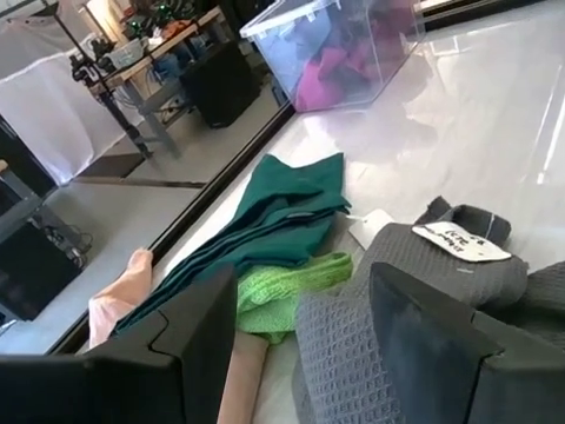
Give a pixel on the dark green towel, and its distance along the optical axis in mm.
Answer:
(277, 218), 317 mm

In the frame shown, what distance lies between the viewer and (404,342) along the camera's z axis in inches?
3.31

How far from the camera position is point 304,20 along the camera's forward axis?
0.477m

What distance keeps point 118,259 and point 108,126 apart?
2.273 meters

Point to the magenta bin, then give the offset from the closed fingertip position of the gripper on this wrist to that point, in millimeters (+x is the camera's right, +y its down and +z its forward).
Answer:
[347,53], offset (76, -222, 380)

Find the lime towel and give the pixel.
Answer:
(288,289)

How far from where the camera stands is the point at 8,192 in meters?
2.661

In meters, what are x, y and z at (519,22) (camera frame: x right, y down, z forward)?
(0.314, -0.251, 0.511)

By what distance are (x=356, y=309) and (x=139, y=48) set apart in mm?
3823

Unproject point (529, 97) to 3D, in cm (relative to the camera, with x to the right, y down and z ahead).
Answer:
(24.4, -11.4, 38.2)

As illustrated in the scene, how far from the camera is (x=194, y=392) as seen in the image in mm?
65

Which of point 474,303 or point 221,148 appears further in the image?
point 221,148

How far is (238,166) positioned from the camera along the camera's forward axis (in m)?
0.564

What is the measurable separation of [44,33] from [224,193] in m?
4.536

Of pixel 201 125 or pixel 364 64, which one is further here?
pixel 201 125

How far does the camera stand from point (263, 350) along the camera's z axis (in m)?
0.282

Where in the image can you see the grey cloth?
(421, 262)

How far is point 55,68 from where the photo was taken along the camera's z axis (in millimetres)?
3825

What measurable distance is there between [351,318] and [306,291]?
0.113 feet

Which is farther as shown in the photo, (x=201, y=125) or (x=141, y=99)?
(x=201, y=125)

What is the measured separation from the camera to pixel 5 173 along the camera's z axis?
2596mm
